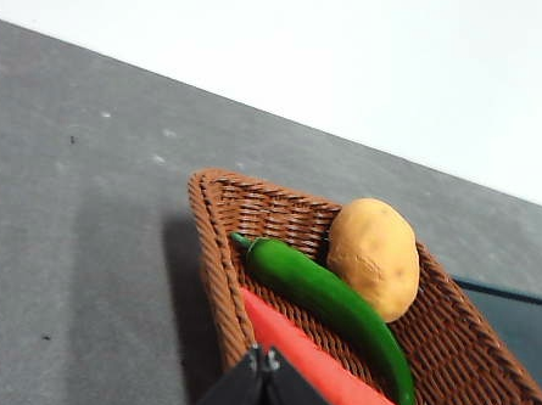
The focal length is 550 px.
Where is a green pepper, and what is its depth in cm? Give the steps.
Location: (274, 264)
Edges: (255, 240), (412, 380)
Span in the image = √((412 − 255)² + (380 − 240)²) = 210 px
Physical span ≈ 13.2 cm
Distance = focal length × physical span / span in the image = 550 × 13.2 / 210 = 34.6 cm
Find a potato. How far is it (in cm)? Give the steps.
Location: (372, 253)
Edges: (337, 216), (417, 290)
Span in the image = √((417 − 337)² + (290 − 216)²) = 109 px
Physical span ≈ 7.5 cm
Distance = focal length × physical span / span in the image = 550 × 7.5 / 109 = 37.8 cm
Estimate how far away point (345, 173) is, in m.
0.707
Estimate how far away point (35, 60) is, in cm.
58.5
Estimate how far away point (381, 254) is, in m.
0.368
